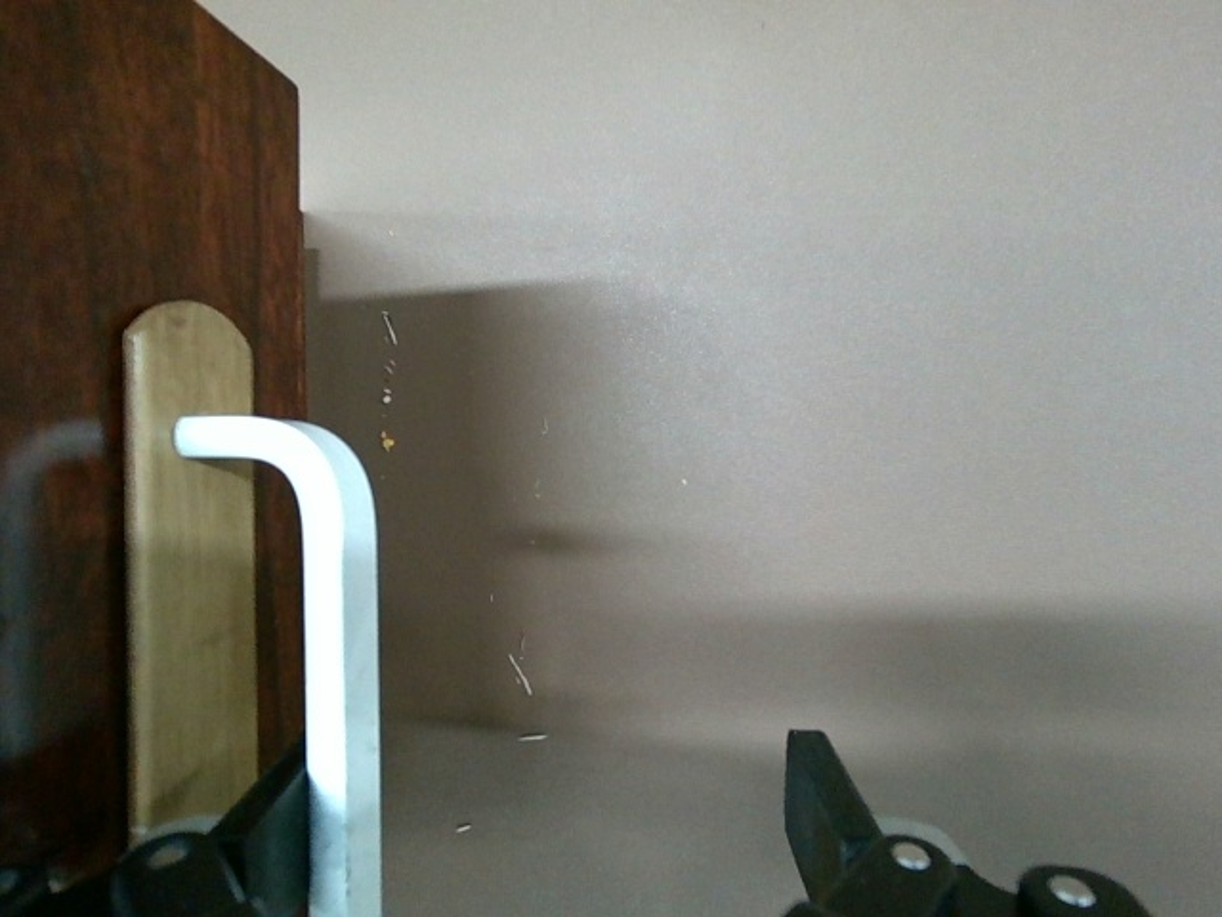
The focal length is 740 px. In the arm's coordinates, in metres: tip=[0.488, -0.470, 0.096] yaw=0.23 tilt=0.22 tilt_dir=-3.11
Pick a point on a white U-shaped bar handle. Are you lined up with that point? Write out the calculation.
White U-shaped bar handle: pixel (325, 631)
Going straight down, the gripper lands at: (653, 624)
Error right in the picture ~ -0.029 m
Error up in the picture ~ 0.037 m
Picture right, in the arm's axes = (cos(yaw), sin(yaw)) = (cos(0.23), sin(0.23)) = (0.974, 0.228)
Picture up, in the arm's axes = (-sin(yaw), cos(yaw)) = (-0.228, 0.974)
Move = error right * picture right + error up * picture up = -0.029 * (0.974, 0.228) + 0.037 * (-0.228, 0.974) = (-0.037, 0.029) m
Goal = tip + move = (0.488, -0.470) + (-0.037, 0.029) = (0.451, -0.441) m
Distance to move = sqrt((-0.037)**2 + 0.029**2) = 0.047 m
Lined up (within 0.02 m)? 0.047 >= 0.02, so no
